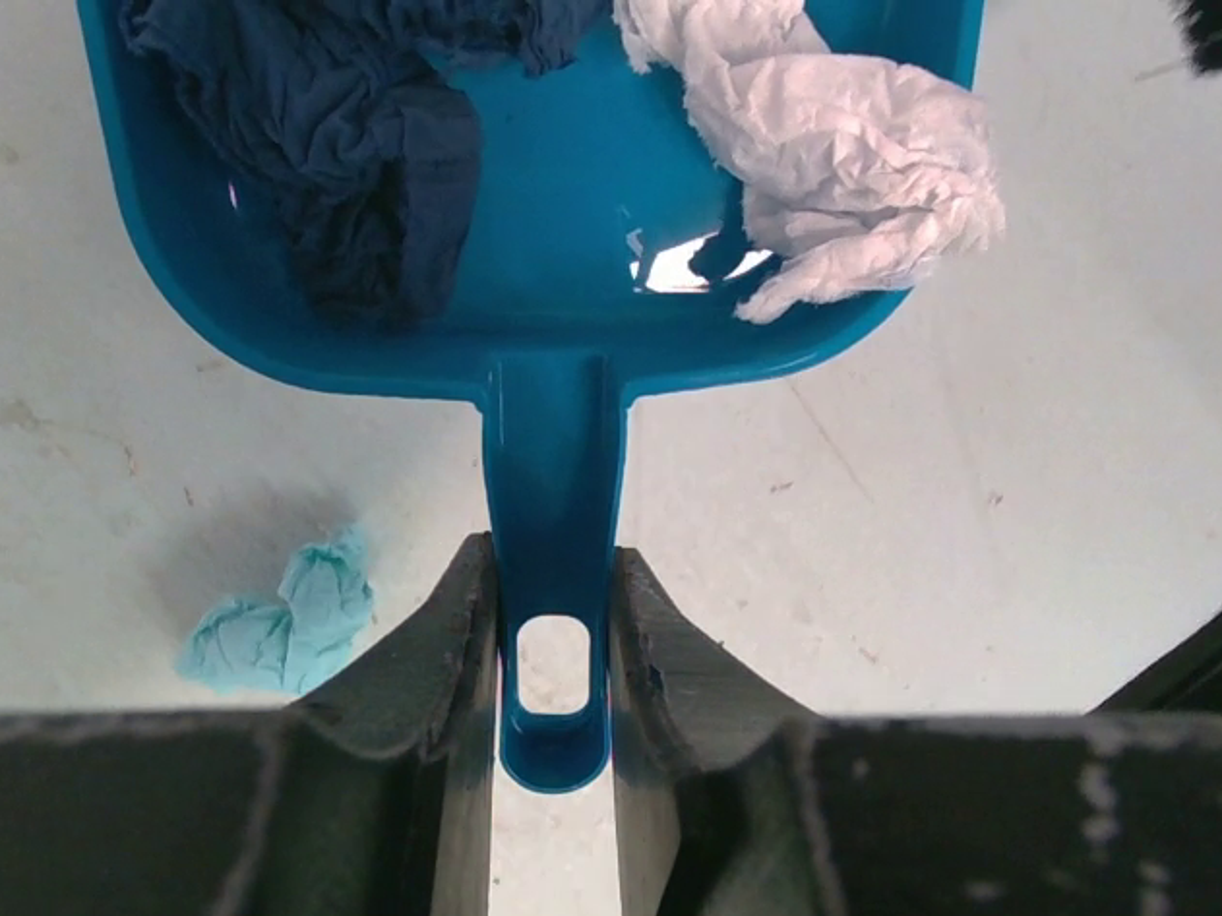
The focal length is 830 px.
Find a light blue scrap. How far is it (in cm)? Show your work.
Location: (270, 643)
Endpoints: (205, 685), (366, 580)
Size in pixels = sqrt((366 - 205)^2 + (685 - 580)^2) = 192 px
Physical size: about 4.9 cm
Depth = focal length * physical size / size in pixels = 830 * 4.9 / 192 = 21.2 cm
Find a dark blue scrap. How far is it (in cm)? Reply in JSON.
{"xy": [326, 111], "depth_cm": 11.1}
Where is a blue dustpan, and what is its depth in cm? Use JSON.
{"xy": [566, 337], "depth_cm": 13.0}
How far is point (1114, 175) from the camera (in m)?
0.232
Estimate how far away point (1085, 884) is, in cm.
3.0
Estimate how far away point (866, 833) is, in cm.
3.1
